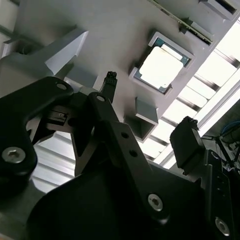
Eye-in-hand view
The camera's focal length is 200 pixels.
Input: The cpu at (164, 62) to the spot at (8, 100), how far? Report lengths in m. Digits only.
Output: 0.19
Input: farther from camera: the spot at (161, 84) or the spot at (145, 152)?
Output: spot at (145, 152)
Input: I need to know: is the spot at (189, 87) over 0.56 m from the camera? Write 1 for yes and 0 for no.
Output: 0
